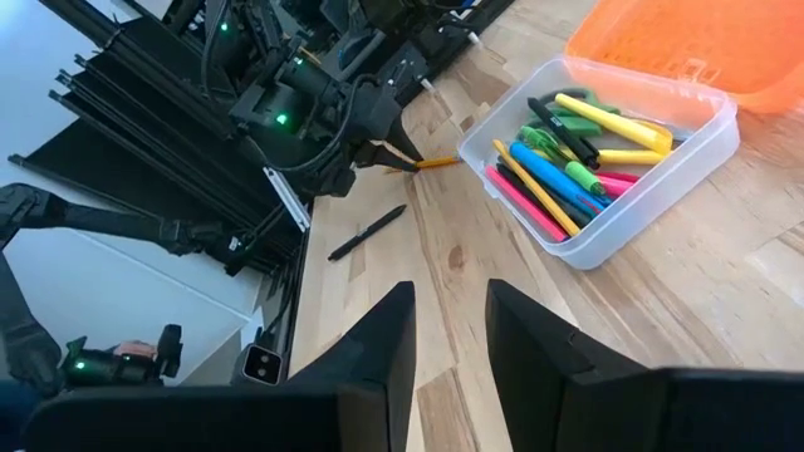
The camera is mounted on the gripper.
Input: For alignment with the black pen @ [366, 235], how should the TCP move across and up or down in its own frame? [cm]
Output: Go 6.9 cm left and 14.1 cm down.
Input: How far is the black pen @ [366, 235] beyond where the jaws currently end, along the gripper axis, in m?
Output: It's 0.398 m.
